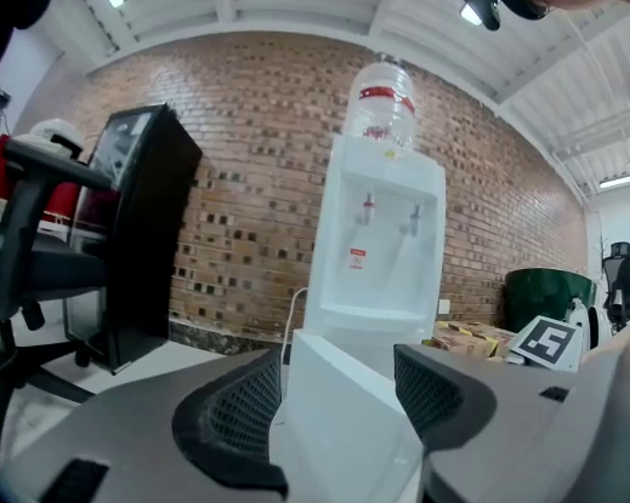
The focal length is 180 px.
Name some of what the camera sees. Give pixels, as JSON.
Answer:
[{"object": "door", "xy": [345, 434]}]

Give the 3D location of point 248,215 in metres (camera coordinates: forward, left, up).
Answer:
(0.934, 0.347, 0.188)

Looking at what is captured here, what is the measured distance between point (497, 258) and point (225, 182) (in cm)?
194.2

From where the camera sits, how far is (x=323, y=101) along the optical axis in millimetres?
1004

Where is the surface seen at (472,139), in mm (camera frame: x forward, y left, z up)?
(1080, -1301, 982)

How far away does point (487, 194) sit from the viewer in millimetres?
1049

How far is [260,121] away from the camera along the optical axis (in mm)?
969

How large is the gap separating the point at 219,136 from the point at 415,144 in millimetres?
1246

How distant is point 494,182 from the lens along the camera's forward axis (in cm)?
106.7

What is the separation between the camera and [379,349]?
1.065ft

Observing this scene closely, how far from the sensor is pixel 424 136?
103.9 centimetres

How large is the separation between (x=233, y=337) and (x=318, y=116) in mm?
1345

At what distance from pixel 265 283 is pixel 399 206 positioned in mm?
742

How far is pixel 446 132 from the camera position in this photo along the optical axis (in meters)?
1.059

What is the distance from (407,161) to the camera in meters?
0.381

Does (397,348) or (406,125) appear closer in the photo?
(397,348)

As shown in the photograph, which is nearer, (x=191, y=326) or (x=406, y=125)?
(x=406, y=125)
